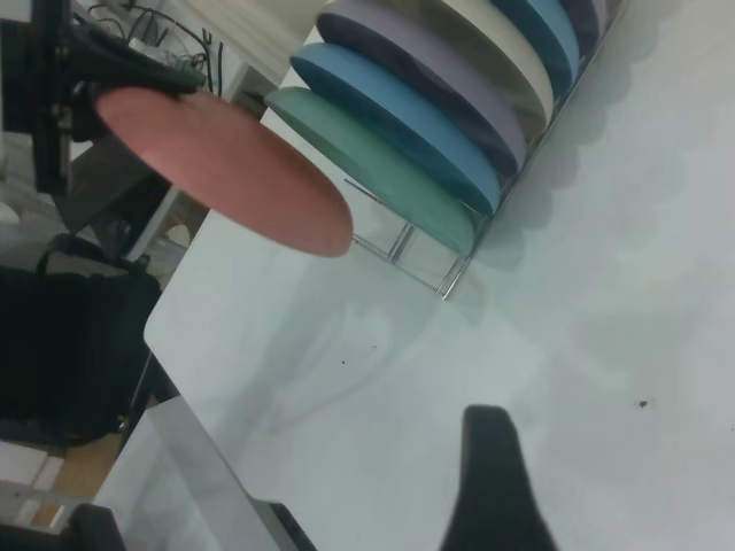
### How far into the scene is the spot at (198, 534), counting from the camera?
Around 1.291 metres.

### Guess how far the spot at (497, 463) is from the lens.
About 0.102 metres from the camera.

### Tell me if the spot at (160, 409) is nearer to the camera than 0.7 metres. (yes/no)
no

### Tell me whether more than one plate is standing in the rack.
Yes, several plates are standing in the rack.

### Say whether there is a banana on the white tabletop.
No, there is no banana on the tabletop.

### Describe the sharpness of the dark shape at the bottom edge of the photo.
Blurry and out of focus.

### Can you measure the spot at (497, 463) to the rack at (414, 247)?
Just about 0.535 metres.

